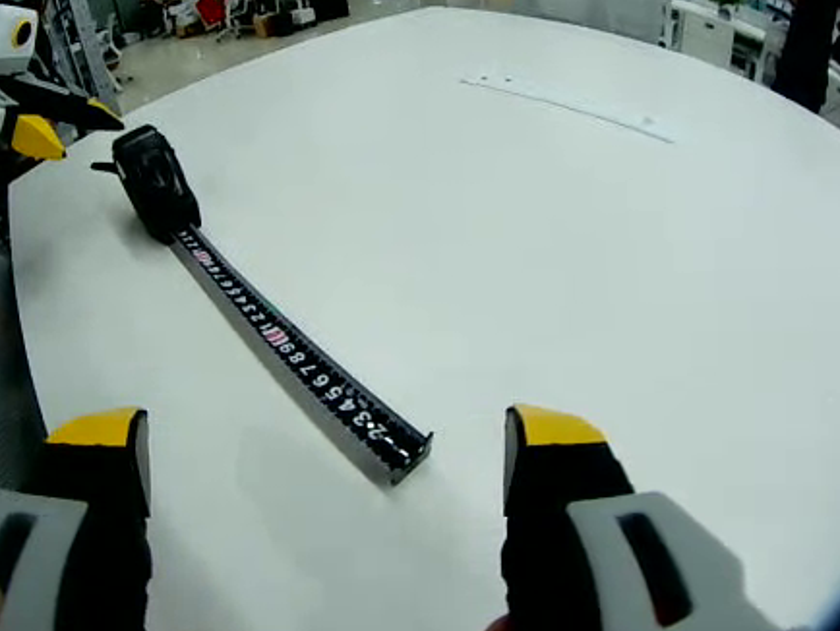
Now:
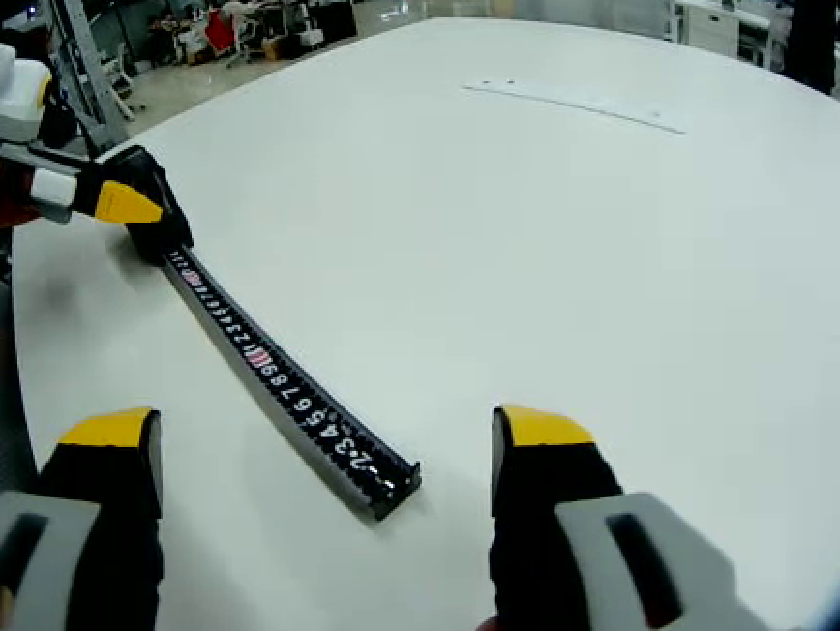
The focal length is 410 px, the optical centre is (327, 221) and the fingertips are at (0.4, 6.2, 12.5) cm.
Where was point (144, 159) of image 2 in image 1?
[156, 140]
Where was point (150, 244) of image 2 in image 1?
[158, 223]
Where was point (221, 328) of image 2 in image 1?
[237, 307]
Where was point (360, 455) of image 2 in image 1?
[377, 427]
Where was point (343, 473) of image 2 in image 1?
[362, 443]
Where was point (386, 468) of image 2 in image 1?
[400, 438]
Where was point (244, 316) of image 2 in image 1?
[259, 296]
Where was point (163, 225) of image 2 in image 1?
[172, 204]
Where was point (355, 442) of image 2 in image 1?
[371, 415]
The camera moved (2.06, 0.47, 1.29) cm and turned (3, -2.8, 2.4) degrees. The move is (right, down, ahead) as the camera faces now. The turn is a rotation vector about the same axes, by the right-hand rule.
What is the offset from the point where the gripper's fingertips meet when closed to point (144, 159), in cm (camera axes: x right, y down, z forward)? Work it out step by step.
Match in image 1: (156, 140)
Lens distortion: small
Corrected for the turn = (156, 140) rotated by (-3, 2.8, -2.4) degrees = (178, 170)
Shift in x = 178 - 144 = 34 px
Pixels from centre = 178 - 327 = -149 px
Depth = (focal length * move right - pixels from centre * move ahead) / shift = (410 * 2.06 - (-149) * 1.29) / 34 = (844.6 - (-192.21)) / 34 = 1036.81 / 34 = 30.5 cm
Right of the camera ~ -14.9 cm
Down from the camera ~ -5.0 cm
From the fingertips = (right, down, depth) - fingertips = (-14.9, -5.0, 30.5) - (0.4, 6.2, 12.5) = (-15.3, -11.2, 18.0) cm
Between the fingers? no
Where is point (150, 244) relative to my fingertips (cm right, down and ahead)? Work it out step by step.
Match in image 1: (158, 223)
Lens distortion: too large to triangulate
Estimated depth ~ 30.4 cm
Right of the camera ~ -14.1 cm
Down from the camera ~ 1.9 cm
From the fingertips = (right, down, depth) - fingertips = (-14.1, 1.9, 30.4) - (0.4, 6.2, 12.5) = (-14.5, -4.3, 17.9) cm
Between the fingers? no
